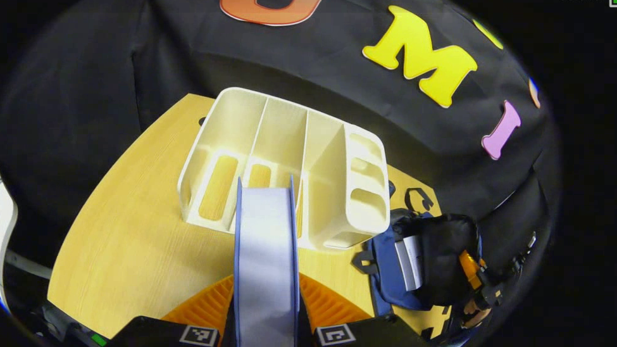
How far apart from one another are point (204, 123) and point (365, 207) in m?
0.313

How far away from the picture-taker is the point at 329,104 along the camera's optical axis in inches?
24.77

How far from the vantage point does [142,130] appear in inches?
24.74

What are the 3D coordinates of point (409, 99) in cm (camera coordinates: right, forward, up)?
(35.9, 59.5, 29.1)

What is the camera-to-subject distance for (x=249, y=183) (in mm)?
410

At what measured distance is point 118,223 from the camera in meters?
0.232

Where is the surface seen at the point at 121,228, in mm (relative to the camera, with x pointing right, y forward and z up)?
(-325, 231, -103)

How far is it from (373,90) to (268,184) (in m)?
0.480

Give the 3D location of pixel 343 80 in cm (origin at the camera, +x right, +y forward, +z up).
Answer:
(12.4, 57.1, 32.9)

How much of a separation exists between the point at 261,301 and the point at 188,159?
8.81 inches

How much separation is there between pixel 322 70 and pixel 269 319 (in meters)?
0.651

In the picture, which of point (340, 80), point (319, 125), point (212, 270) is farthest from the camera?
point (340, 80)

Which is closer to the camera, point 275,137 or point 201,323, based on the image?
point 201,323

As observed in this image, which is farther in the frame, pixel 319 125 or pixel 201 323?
pixel 319 125

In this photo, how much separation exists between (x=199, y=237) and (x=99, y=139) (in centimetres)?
65.0

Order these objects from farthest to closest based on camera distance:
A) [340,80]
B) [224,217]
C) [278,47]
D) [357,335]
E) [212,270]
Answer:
[340,80], [278,47], [224,217], [212,270], [357,335]

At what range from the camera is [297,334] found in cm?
6.8

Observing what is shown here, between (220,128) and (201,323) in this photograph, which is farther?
(220,128)

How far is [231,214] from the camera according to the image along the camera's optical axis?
1.135 feet

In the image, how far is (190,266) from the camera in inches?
10.06

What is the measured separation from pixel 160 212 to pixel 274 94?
1.680 feet

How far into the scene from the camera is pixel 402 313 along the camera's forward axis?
1.196 ft

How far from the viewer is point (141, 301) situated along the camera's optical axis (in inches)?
6.62
